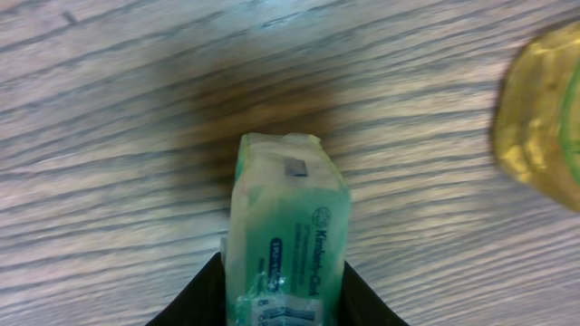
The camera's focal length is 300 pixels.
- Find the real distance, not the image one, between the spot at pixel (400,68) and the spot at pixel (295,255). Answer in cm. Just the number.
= 7.5
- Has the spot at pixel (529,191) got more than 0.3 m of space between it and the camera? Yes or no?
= No
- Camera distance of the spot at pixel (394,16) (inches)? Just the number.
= 3.8
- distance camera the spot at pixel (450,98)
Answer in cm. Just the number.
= 10.7
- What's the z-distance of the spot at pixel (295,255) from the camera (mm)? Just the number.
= 64
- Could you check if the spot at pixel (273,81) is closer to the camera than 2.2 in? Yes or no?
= No
